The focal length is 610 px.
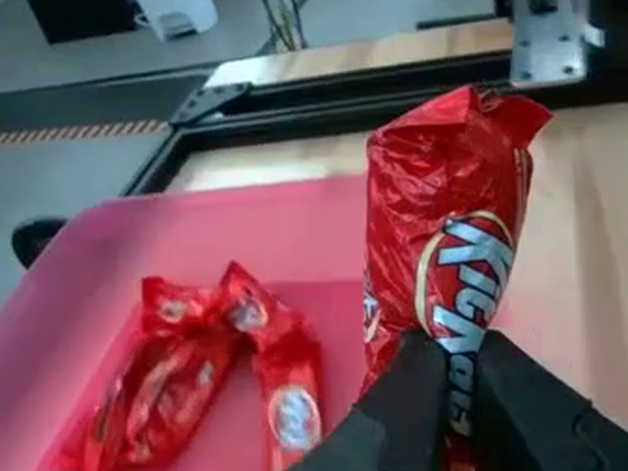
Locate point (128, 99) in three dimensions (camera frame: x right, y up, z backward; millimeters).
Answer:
(-887, 656, -3100)

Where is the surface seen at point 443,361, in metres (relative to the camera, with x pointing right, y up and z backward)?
(0.020, -0.019, -0.089)

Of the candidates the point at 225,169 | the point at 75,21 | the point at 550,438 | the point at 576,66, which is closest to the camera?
the point at 550,438

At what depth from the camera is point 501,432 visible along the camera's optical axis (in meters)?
0.072

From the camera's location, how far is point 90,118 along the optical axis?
120.65 inches

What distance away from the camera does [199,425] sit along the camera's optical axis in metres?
0.310

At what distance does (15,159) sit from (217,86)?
2.670 m

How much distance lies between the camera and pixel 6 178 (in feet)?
9.197

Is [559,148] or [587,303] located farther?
[559,148]

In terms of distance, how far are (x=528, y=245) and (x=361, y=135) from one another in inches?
7.33

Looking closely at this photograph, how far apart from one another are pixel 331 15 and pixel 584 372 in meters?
3.198

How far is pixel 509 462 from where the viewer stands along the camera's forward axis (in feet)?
0.225

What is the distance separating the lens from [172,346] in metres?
0.331

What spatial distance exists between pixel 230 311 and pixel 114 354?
8.5 cm

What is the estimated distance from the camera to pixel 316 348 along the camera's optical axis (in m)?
0.307

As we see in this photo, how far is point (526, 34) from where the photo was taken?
0.478 meters

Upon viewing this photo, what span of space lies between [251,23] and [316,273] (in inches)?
132.44

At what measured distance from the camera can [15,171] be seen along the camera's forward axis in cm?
283.0

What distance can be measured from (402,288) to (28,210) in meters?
2.649

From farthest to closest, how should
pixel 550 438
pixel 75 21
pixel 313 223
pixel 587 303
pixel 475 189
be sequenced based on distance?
pixel 75 21
pixel 313 223
pixel 587 303
pixel 475 189
pixel 550 438

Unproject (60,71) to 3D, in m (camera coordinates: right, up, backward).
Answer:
(-1.429, 0.934, -3.704)

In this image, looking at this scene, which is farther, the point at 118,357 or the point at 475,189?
the point at 118,357
